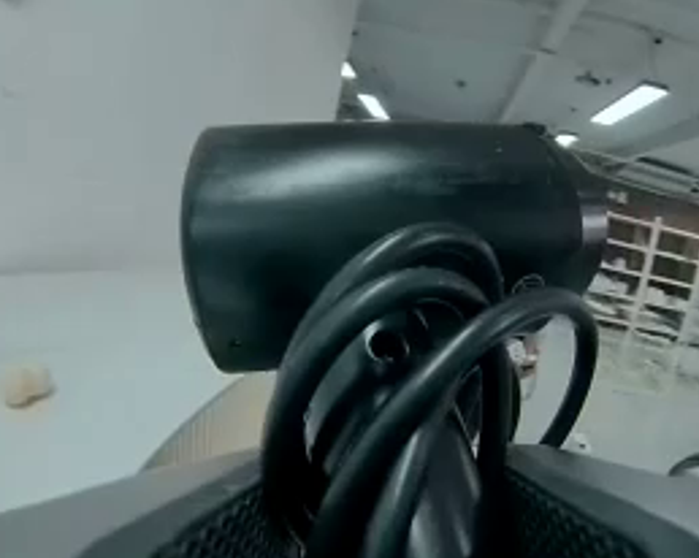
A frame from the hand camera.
(1) Quick one: the surface at (161, 320) nearer the lens than the surface at (613, 407)?
A. No
B. Yes
Solution: B.
(2) Which one is deeper in the image, the surface at (125, 318) or the surface at (115, 174)?
A. the surface at (115, 174)
B. the surface at (125, 318)
Solution: A.
(3) which of the surface at (120, 348) and the surface at (581, 204) does the camera see from farther away
A. the surface at (581, 204)
B. the surface at (120, 348)
Solution: B.
(4) Range to the surface at (169, 404)?
A. 424 mm
B. 872 mm
C. 1795 mm
Solution: A.
(5) Can you estimate how far the surface at (115, 174) is from the surface at (161, 320)?
A. 320 mm
B. 700 mm
C. 1035 mm
D. 473 mm
Solution: D.
